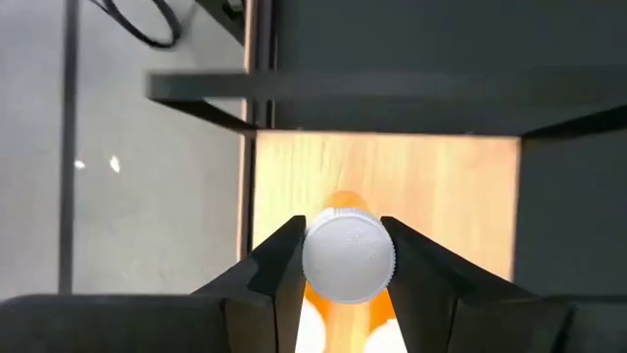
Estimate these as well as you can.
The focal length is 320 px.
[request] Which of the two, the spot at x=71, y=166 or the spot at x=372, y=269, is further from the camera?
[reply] the spot at x=71, y=166
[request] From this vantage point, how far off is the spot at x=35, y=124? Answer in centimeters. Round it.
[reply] 137 centimeters
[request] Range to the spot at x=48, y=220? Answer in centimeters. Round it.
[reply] 135 centimeters
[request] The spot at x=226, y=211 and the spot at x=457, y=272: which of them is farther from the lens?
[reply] the spot at x=226, y=211
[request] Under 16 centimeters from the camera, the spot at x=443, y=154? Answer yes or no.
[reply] no
